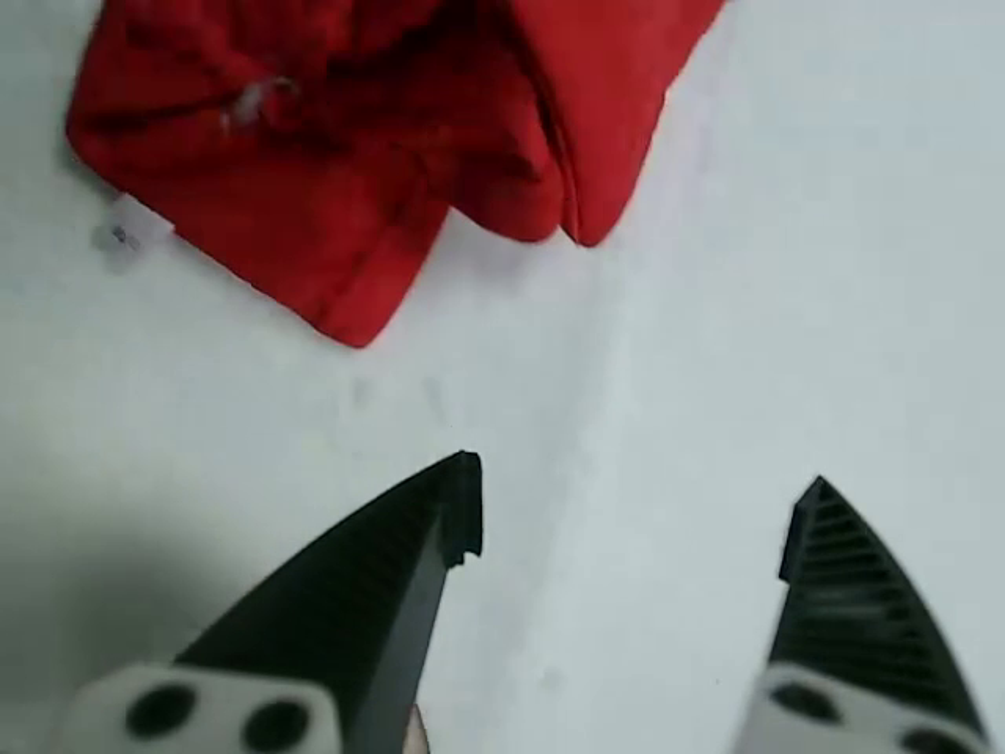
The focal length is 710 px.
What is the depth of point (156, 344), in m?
0.215
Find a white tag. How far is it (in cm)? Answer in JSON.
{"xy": [118, 236], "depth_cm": 20.8}
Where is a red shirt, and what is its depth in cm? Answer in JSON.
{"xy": [393, 124], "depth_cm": 19.4}
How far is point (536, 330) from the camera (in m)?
0.230
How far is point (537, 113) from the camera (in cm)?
16.2
